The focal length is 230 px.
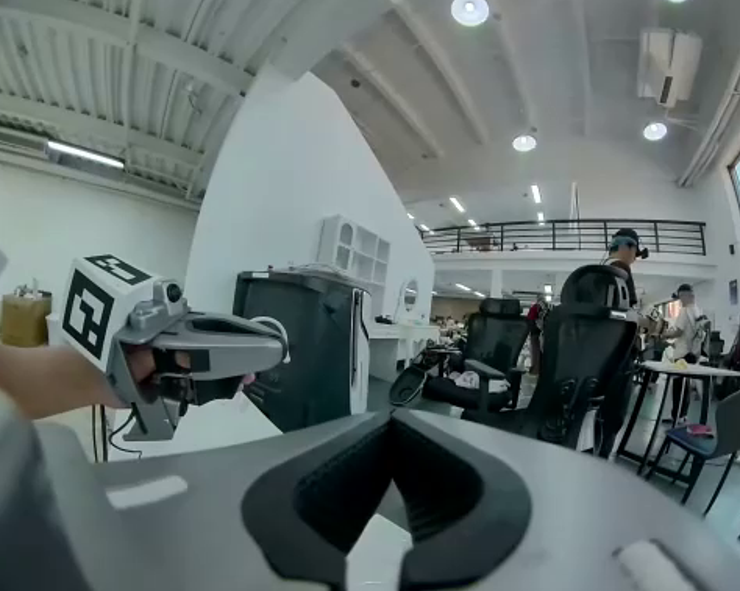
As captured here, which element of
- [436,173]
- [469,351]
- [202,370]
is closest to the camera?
[202,370]

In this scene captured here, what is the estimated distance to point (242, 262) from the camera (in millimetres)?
1244

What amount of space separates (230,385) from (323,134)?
2912 millimetres

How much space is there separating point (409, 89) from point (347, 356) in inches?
225.53

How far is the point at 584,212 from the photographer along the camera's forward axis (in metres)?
3.96

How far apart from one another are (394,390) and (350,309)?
1.36 meters

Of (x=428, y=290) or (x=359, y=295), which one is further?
(x=428, y=290)

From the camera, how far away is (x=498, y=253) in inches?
194.50

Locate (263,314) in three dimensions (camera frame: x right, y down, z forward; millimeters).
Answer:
(-504, 88, 1070)

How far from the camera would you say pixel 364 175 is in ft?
9.69

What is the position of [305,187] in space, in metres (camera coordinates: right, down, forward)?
(-0.664, -1.077, 2.226)

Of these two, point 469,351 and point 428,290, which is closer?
point 469,351

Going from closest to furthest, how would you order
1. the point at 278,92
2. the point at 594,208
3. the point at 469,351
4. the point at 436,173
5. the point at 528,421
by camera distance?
the point at 528,421
the point at 278,92
the point at 469,351
the point at 594,208
the point at 436,173

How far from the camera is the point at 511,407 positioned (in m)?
1.23

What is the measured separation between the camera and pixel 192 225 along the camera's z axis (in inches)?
136.65

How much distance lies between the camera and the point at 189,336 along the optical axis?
0.589 feet

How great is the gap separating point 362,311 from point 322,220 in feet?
5.02

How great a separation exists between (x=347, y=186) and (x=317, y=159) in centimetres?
49.6

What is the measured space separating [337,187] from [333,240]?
0.69 metres

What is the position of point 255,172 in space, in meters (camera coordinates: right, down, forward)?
(-0.725, -0.760, 1.309)

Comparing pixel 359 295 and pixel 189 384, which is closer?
pixel 189 384

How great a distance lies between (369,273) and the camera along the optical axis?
282.5 centimetres

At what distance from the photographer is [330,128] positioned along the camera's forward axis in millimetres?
2443
